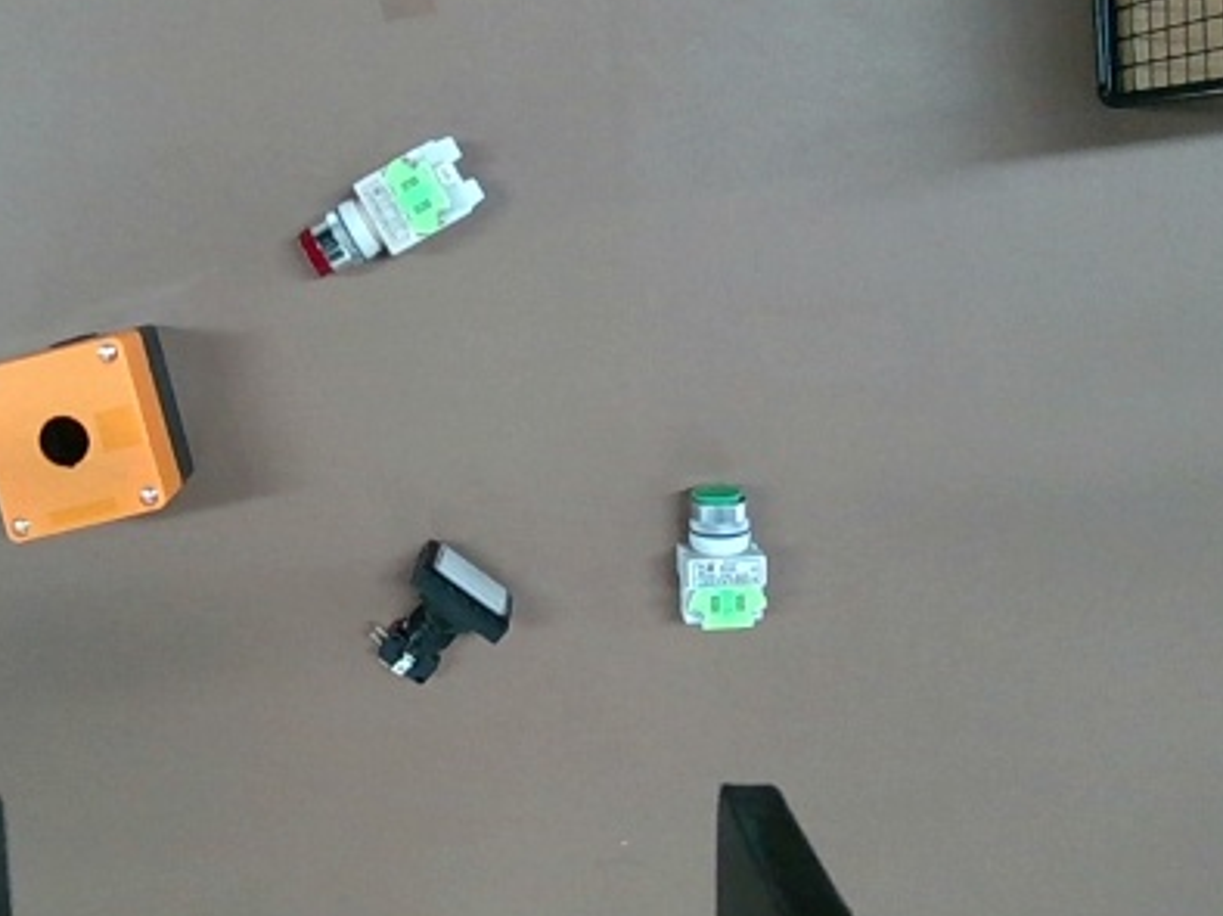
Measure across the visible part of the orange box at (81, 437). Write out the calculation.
Real span: about 7.8 cm
Edge pixels: (55, 344), (105, 521)
Apparent span = sqrt((105 - 55)^2 + (521 - 344)^2) = 184 px
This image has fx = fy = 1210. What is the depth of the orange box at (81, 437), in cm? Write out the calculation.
Distance = focal length * real span / apparent span = 1210 * 7.8 / 184 = 51.3 cm
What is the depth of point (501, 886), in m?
0.609
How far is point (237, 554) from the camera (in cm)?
58.5
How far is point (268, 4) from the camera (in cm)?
55.0
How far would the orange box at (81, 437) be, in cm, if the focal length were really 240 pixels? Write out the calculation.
Distance = focal length * real span / apparent span = 240 * 7.8 / 184 = 10.2 cm
